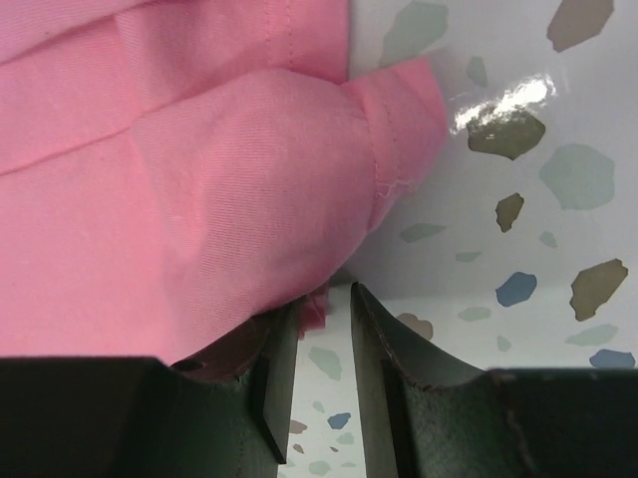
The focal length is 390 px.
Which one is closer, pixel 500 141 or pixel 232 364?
pixel 232 364

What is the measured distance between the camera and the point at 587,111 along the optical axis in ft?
0.347

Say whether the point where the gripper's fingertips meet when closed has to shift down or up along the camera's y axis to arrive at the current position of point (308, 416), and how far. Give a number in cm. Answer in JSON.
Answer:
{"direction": "down", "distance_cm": 6.8}

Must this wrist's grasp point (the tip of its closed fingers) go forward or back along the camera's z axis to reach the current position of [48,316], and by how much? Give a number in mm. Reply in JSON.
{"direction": "forward", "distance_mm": 33}

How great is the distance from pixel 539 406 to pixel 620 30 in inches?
4.23

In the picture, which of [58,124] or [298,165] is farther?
[58,124]

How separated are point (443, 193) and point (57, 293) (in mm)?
171

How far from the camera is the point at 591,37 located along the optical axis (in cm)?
9.7

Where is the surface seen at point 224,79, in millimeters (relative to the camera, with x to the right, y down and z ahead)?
(-32, -51, 121)

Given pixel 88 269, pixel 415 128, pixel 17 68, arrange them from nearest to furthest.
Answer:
pixel 415 128
pixel 17 68
pixel 88 269

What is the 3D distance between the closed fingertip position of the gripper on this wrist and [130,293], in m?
0.085

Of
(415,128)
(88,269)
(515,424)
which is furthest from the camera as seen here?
(88,269)

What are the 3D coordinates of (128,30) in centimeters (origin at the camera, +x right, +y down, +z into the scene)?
(-5.7, -6.2, 11.2)

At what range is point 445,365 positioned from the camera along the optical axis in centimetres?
7.2

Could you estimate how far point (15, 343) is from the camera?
0.639 ft

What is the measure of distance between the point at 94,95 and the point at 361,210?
0.096 meters

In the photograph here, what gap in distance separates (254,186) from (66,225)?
0.322ft

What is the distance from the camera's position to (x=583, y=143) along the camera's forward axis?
11.0 centimetres

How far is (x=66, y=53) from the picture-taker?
0.122 m

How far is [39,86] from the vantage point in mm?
129

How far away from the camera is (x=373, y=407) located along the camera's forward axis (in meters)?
0.081

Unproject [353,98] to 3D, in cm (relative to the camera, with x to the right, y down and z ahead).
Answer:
(0.7, -4.0, 10.6)

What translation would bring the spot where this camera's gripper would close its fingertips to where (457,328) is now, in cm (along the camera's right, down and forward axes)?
(5.2, 1.4, 0.2)

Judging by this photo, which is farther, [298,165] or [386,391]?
[298,165]

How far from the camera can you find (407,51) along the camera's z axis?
0.346 ft

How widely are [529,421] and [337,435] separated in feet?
0.621

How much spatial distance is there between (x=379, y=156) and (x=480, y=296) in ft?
0.228
